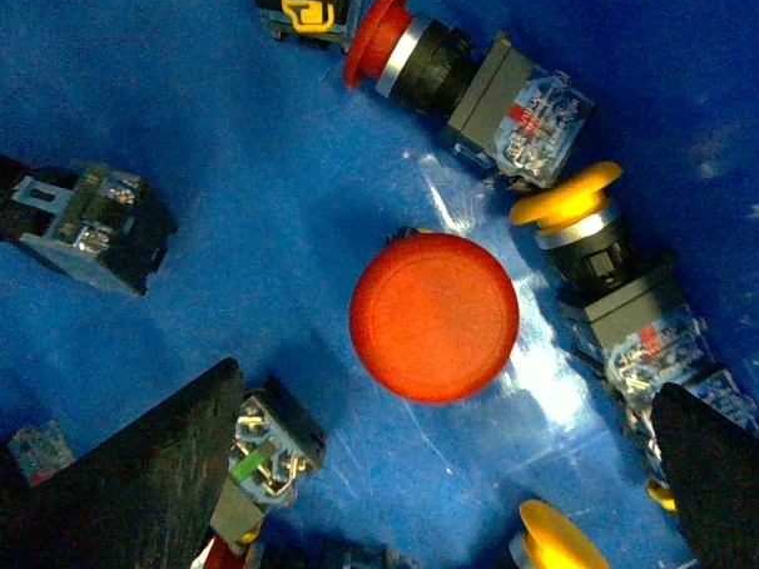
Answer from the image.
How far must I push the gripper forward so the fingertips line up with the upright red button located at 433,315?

The upright red button located at 433,315: 0.4 inches.

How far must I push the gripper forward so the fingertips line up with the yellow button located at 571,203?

The yellow button located at 571,203: 2.4 inches.

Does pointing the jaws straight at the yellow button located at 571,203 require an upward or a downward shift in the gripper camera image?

Up, as the camera sees it.

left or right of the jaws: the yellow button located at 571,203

Right, judging by the image.

